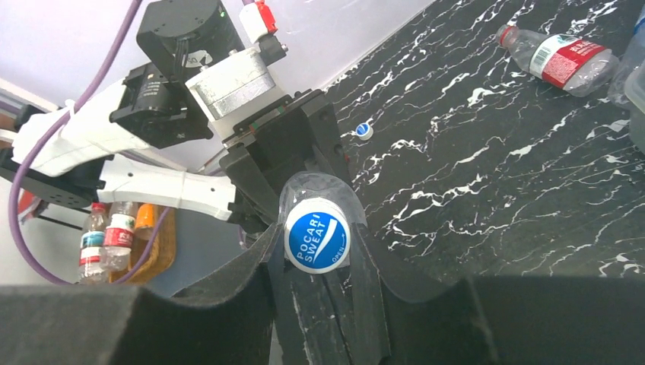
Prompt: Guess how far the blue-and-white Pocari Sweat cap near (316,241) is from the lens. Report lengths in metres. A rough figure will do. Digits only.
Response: 0.14

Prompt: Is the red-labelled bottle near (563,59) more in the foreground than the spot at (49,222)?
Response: Yes.

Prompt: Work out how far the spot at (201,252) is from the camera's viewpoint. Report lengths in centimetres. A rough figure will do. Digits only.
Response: 78

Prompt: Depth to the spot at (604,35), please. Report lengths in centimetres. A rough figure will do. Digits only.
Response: 47

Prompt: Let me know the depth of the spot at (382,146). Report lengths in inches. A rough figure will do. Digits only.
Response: 24

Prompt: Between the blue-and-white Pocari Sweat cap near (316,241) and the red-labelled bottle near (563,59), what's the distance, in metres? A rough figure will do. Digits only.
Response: 0.49

